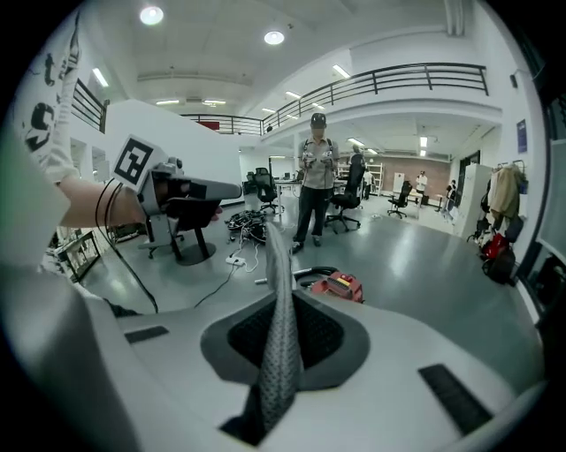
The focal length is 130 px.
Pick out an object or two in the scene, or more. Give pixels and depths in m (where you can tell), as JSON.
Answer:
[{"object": "person", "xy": [314, 177], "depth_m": 1.410}, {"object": "dust bag", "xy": [281, 336]}, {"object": "vacuum cleaner", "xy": [340, 284], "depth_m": 0.523}]

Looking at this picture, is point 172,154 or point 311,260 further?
point 172,154

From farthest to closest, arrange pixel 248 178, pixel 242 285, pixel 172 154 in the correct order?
pixel 248 178 → pixel 172 154 → pixel 242 285

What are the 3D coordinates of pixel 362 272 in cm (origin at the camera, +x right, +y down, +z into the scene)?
(74.5, 48.4, 118.3)

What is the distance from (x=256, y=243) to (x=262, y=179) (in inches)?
68.05

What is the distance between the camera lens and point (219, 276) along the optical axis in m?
1.221

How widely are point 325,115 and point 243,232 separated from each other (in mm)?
3856

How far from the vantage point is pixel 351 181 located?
6.029 feet

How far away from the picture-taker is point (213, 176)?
3.520 meters

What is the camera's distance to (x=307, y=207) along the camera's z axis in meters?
1.563

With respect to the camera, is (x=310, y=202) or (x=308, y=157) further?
(x=310, y=202)

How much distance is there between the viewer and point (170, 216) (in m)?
0.161

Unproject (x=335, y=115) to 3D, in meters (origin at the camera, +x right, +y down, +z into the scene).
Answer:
(1.315, -2.955, 2.915)

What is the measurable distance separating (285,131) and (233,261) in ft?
16.495

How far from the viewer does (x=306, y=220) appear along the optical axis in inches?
63.72

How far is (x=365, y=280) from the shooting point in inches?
42.51

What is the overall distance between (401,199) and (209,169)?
225.57 inches

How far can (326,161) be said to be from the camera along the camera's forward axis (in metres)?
1.226
